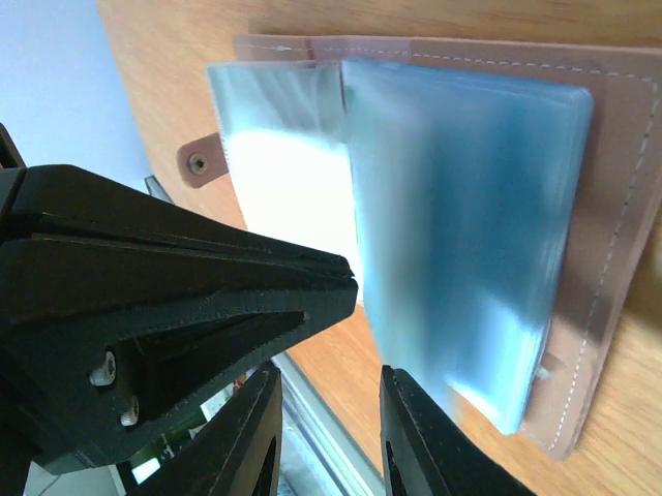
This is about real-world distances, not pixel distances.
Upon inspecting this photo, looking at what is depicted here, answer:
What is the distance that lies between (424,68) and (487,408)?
10.0 centimetres

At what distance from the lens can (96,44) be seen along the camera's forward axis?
0.507 metres

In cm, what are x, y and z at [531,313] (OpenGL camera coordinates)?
(4.9, -1.6, -9.7)

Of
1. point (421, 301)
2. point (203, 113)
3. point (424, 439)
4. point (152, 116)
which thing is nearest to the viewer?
point (424, 439)

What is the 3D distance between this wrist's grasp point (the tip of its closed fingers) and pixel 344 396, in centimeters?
16.9

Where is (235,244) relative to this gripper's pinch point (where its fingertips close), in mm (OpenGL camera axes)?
(-23, 34, -3)

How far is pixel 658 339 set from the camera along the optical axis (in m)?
0.079

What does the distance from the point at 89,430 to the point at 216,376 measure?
0.030m

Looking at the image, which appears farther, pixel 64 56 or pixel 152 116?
pixel 64 56

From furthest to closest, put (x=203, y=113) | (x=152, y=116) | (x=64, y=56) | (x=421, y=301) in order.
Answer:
1. (x=64, y=56)
2. (x=152, y=116)
3. (x=203, y=113)
4. (x=421, y=301)

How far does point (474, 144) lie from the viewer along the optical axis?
90 millimetres

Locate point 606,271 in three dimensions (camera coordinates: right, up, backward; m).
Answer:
(0.057, -0.005, -0.083)

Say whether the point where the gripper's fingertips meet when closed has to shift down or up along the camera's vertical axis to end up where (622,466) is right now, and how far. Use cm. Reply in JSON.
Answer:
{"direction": "down", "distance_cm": 2.1}

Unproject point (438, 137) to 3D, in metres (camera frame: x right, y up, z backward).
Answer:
(0.026, 0.026, -0.098)

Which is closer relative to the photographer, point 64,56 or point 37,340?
point 37,340

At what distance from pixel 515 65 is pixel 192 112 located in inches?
9.88

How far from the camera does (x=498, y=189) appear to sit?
0.090 metres

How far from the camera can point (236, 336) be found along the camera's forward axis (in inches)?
4.48

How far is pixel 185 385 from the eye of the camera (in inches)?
4.23

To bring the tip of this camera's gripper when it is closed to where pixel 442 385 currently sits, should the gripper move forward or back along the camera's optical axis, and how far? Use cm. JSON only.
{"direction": "forward", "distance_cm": 4.7}

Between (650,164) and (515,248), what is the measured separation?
30mm

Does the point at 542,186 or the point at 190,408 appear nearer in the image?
the point at 542,186

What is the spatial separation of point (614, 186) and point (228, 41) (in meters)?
0.176

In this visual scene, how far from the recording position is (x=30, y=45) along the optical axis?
0.472m

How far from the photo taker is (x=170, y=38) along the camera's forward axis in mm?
263

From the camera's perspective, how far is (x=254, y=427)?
0.073 meters

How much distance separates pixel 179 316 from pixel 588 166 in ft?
0.283
